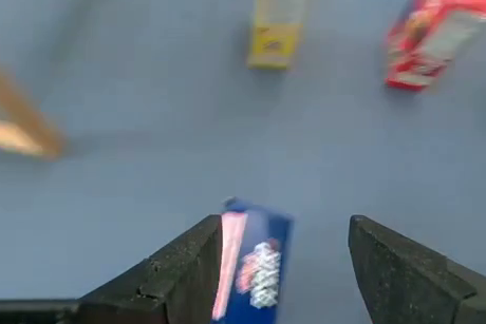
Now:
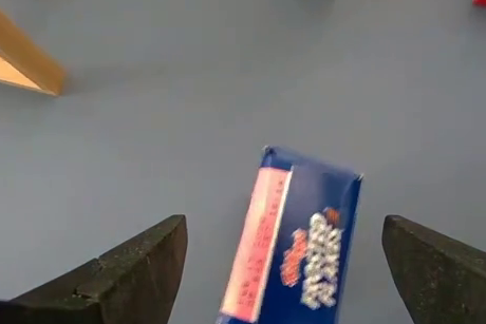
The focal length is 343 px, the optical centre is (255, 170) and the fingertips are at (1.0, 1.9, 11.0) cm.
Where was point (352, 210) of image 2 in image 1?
[285, 240]
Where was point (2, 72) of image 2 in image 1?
[12, 138]
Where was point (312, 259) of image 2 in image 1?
[258, 273]
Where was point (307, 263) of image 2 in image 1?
[255, 276]
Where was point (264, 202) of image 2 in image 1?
[228, 236]
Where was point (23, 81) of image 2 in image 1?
[28, 147]
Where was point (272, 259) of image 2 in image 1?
[233, 274]
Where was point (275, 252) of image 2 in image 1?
[234, 270]
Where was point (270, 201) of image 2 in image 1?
[232, 235]
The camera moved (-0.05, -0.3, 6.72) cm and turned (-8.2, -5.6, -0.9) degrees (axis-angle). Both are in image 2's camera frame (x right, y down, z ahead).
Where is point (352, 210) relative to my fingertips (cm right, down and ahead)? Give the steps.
In image 1: (285, 240)
Lens distortion: small
With the camera's turn undone = (285, 240) rotated by (8.2, 5.6, 0.9) degrees = (318, 191)
Shift in x = 318 − 352 = -34 px
Pixels from centre = 318 − 255 = 63 px
Depth = (focal length × move right − pixels from centre × move ahead) / shift = (343 × (-0.05) − 63 × 6.72) / (-34) = (-17.15 − 423.36) / (-34) = -440.51 / (-34) = 13.0 cm
Right of the camera = (x − centre x) × depth / focal length = (352 − 255) × 13.0 / 343 = 3.7 cm
Down from the camera = (y − centre y) × depth / focal length = (210 − 170) × 13.0 / 343 = 1.5 cm
From the fingertips = (right, down, depth) − fingertips = (3.7, 1.5, 13.0) − (1.0, 1.9, 11.0) = (2.7, -0.4, 2.0) cm
Would closing now pinch that exact spot? no
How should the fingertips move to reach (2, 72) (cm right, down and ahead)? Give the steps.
In image 1: (12, 138)
Lens distortion: small
With the camera's turn undone = (12, 138) rotated by (8.2, 5.6, 0.9) degrees = (55, 88)
Shift in x = 55 − 2 = 53 px
Pixels from centre = 55 − 255 = -200 px
Depth = (focal length × move right − pixels from centre × move ahead) / shift = (343 × (-0.05) − (-200) × 6.72) / 53 = (-17.15 − (-1344)) / 53 = 1326.85 / 53 = 25.0 cm
Right of the camera ≈ -18.7 cm
Down from the camera ≈ -7.2 cm
From the fingertips = (right, down, depth) − fingertips = (-18.7, -7.2, 25.0) − (1.0, 1.9, 11.0) = (-19.7, -9.1, 14.0) cm
Would closing now pinch that exact spot? no
